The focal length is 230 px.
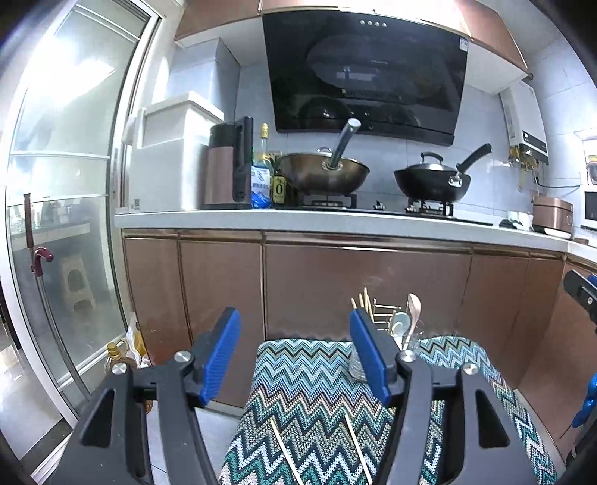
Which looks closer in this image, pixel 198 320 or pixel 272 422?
pixel 272 422

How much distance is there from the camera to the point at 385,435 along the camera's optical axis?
27.4cm

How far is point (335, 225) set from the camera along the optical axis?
521 millimetres

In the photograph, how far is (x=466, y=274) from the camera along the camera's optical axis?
0.502 meters

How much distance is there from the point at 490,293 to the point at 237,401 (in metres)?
0.948

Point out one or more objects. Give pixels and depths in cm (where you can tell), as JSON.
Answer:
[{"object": "glass door", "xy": [63, 157]}, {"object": "black range hood", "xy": [368, 75], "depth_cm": 63.5}]

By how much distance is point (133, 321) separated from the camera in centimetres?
72.4

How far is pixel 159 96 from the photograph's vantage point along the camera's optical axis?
726mm

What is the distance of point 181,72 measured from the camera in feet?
2.364

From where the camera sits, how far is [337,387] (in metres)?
0.411

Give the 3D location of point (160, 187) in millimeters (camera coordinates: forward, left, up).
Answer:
(574, 401, 189)

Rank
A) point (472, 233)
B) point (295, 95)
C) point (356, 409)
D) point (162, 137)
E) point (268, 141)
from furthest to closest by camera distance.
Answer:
point (268, 141) → point (295, 95) → point (162, 137) → point (472, 233) → point (356, 409)

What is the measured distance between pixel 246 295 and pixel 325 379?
30.0 centimetres

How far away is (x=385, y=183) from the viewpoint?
102.4 cm

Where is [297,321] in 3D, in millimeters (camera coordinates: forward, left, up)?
(595, -5, -188)

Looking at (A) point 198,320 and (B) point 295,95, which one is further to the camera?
(B) point 295,95

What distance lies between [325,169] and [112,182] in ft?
2.811

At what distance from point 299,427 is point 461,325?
55.0 cm
